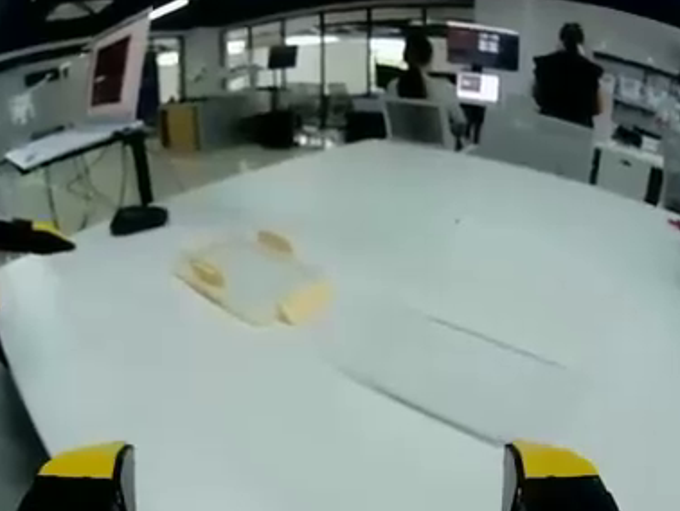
Q1. the spot at (508, 179) or the spot at (637, 229) nearer to camera
A1. The spot at (637, 229)

Q2. In terms of depth, which comes first from the camera: the spot at (232, 54) or the spot at (578, 234)?
A2. The spot at (578, 234)

Q3. What's the length of the vector from the spot at (213, 220) to the spot at (308, 510)? In centimetres, please. No need to be exact.
A3. ~48 centimetres

